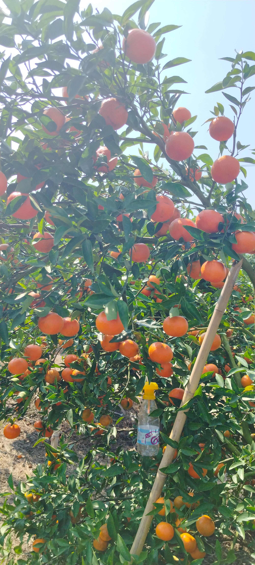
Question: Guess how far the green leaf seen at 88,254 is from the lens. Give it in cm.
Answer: ~75.8 cm.

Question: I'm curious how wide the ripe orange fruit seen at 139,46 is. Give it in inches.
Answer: ~2.9 in.

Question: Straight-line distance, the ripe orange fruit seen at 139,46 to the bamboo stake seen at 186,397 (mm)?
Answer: ~785 mm.

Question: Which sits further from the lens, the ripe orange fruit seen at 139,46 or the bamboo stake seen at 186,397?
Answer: The bamboo stake.

